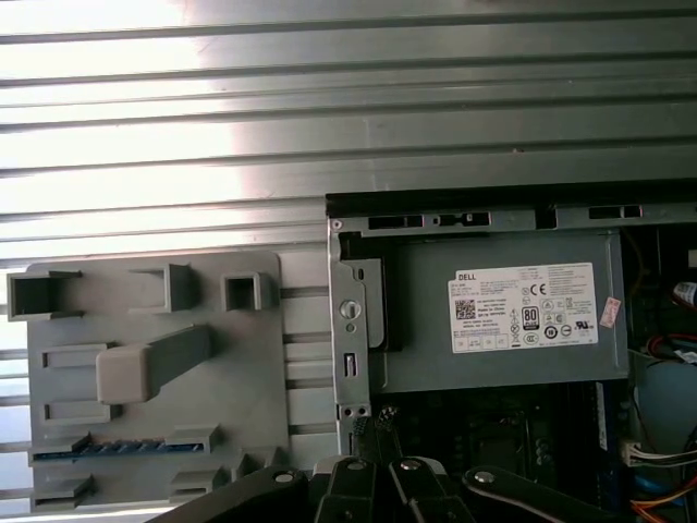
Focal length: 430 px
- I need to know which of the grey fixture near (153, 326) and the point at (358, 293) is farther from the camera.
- The grey fixture near (153, 326).
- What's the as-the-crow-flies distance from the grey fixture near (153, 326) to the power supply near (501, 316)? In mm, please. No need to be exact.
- About 289 millimeters.
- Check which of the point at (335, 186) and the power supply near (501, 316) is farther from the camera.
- The point at (335, 186).
